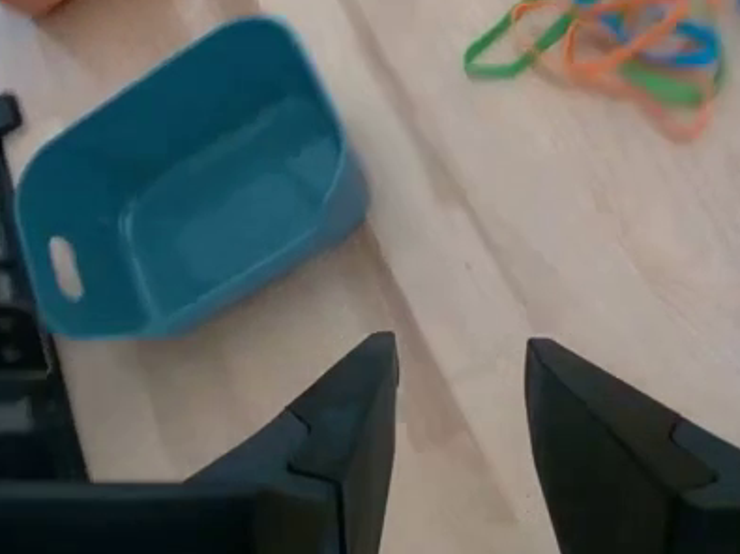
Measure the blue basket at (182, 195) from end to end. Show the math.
True span ≈ 16.1 cm
Edges: (33, 280), (330, 103)
Apparent span = √((330 - 33)² + (280 - 103)²) = 346 px
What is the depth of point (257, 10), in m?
0.346
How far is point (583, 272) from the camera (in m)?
0.261
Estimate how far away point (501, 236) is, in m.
0.274
